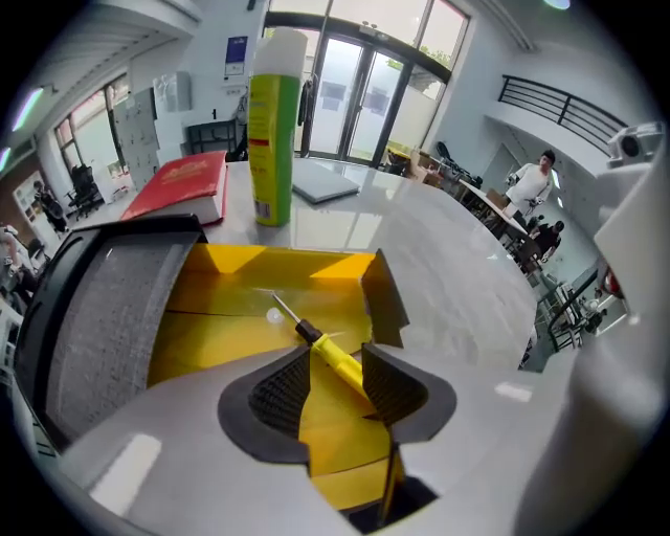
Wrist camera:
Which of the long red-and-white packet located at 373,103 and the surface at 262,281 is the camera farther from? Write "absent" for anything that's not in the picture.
absent
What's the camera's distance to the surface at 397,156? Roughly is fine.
Approx. 103 inches
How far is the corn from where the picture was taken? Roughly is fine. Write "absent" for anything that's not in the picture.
absent
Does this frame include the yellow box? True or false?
True
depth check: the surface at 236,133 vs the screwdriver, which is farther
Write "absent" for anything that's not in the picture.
The surface at 236,133
